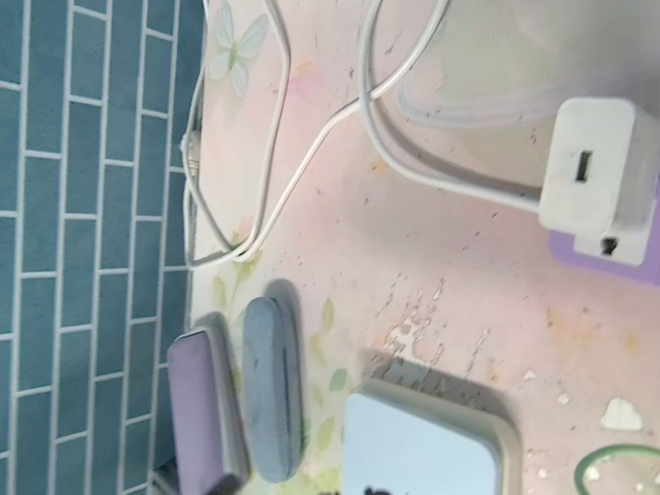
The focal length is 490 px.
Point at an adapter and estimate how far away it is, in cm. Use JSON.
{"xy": [606, 140], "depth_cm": 20.8}
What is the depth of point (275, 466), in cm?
44.8
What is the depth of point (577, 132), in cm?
21.6
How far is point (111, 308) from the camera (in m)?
0.62
